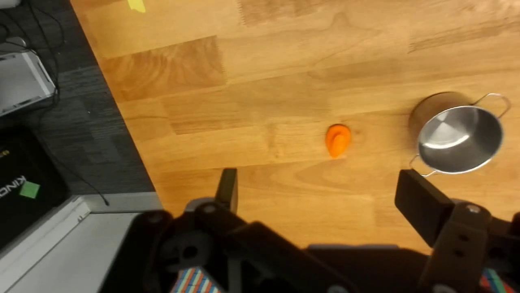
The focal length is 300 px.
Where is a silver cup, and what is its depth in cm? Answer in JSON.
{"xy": [456, 129], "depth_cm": 43.3}
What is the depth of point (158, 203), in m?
1.801
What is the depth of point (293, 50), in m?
0.435
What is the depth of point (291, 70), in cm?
44.9
